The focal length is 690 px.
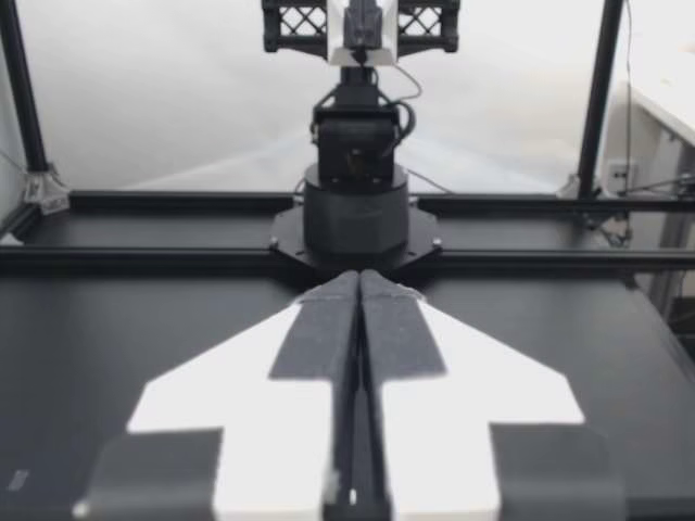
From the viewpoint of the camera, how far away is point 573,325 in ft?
2.27

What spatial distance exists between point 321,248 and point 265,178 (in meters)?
0.31

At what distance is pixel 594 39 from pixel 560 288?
0.40 meters

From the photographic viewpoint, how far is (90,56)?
3.154ft

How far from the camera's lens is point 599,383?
61.0 centimetres

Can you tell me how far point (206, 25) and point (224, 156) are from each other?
0.621 feet

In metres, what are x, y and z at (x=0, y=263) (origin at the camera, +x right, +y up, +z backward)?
(-0.426, -0.007, -0.799)

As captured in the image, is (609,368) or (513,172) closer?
(609,368)

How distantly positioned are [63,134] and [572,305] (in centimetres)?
75.4

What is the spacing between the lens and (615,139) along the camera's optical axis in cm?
127.1

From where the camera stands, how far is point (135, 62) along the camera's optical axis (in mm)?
968

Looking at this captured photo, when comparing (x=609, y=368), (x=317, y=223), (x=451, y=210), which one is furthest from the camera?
(x=451, y=210)

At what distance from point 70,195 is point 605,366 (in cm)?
72.0

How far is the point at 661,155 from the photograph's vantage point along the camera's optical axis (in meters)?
1.30

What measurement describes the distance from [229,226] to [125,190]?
0.18 m

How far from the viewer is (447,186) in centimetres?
104.3

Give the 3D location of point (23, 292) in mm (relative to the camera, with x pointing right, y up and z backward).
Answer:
(-373, -39, -747)

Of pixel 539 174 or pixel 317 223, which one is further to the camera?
pixel 539 174

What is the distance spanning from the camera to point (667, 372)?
62.4cm

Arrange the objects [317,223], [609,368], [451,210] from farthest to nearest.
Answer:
1. [451,210]
2. [317,223]
3. [609,368]

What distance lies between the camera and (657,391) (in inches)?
23.66

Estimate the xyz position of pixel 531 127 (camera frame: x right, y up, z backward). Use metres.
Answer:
(0.235, 0.187, -1.003)
